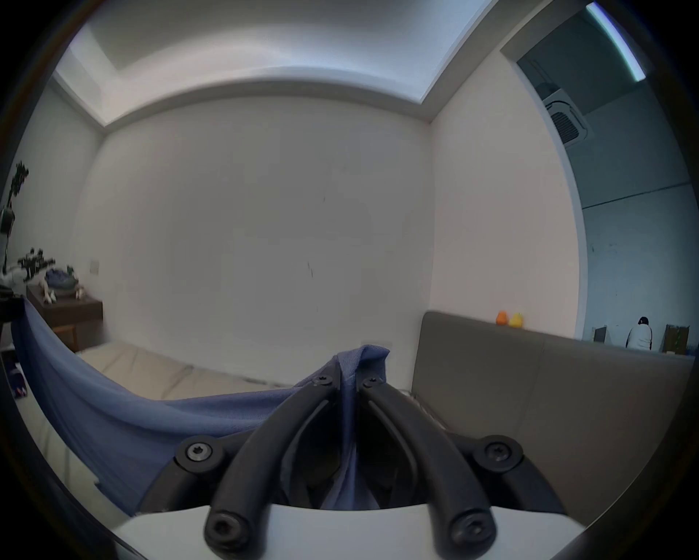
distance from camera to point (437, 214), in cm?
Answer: 109.1 centimeters
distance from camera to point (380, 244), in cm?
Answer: 106.2 centimeters
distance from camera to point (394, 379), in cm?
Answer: 105.3 centimeters
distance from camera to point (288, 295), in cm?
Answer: 97.5 centimeters
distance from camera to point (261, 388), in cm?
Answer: 88.0 centimeters
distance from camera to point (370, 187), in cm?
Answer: 106.4 centimeters
